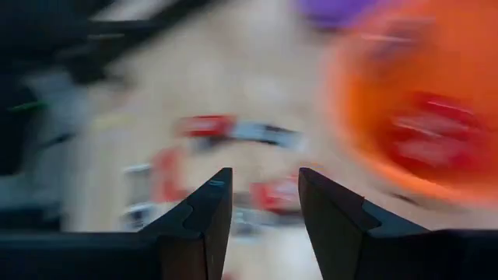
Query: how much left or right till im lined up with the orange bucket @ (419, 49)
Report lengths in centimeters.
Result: For the fingers to line up with the orange bucket, the hand should shift 15.3 cm to the right.
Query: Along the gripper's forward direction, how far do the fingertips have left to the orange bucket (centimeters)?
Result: Along the tool axis, the orange bucket sits beyond the tool tip by 16.1 cm.
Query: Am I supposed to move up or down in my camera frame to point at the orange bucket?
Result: Judging by the wrist camera, the tool tip reaches alignment with the orange bucket by moving up.
